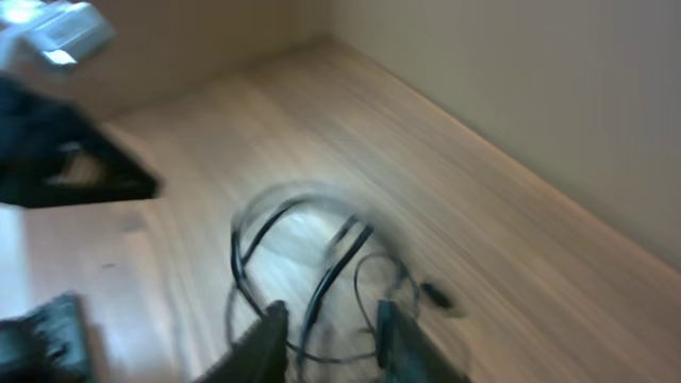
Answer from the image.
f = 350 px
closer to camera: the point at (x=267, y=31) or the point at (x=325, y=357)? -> Going with the point at (x=325, y=357).
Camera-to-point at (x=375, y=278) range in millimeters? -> Maybe 510 mm.
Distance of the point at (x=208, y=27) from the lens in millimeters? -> That's 762 mm.
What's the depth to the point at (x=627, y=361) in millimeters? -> Somewhere near 431 mm.
